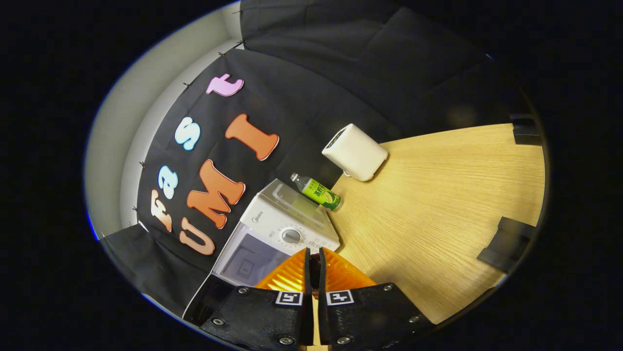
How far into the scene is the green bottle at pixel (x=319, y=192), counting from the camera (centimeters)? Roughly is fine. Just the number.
50

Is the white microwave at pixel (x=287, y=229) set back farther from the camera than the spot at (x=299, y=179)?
no

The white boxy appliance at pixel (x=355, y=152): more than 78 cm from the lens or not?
no

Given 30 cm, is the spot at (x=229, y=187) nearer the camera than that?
no

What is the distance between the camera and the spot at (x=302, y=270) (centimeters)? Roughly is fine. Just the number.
9

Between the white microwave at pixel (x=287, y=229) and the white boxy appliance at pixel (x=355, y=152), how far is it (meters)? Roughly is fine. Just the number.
0.27

